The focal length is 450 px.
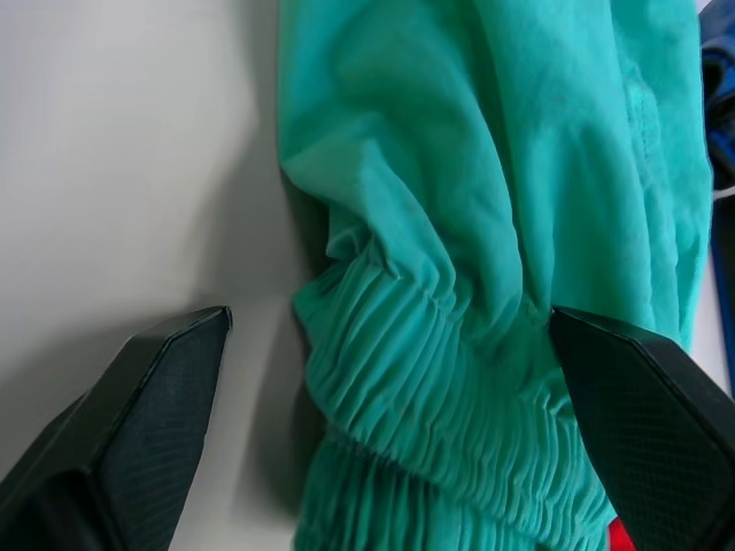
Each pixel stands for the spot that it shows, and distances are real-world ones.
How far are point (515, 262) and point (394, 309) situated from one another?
31mm

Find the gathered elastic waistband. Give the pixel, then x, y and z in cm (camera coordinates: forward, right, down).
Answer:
(414, 378), at (8.2, 0.8, 1.9)

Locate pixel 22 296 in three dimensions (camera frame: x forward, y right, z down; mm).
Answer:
(74, -58, 4)

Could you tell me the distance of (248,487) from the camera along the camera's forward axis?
93 millimetres

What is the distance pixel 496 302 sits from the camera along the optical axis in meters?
0.093

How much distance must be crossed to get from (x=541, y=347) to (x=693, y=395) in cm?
3.7

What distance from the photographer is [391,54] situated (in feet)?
0.305

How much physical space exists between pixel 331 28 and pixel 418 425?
8.7 cm

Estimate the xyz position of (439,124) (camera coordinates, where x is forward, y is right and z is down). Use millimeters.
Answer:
(92, 15, -30)

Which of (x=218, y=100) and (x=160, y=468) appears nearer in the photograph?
(x=160, y=468)

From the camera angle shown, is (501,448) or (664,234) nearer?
(501,448)

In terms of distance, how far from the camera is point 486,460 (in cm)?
8.8

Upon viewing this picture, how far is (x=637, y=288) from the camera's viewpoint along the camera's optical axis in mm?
103

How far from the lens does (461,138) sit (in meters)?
0.090

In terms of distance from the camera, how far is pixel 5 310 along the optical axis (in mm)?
73

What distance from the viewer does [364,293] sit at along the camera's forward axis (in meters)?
0.083

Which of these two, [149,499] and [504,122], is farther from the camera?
[504,122]
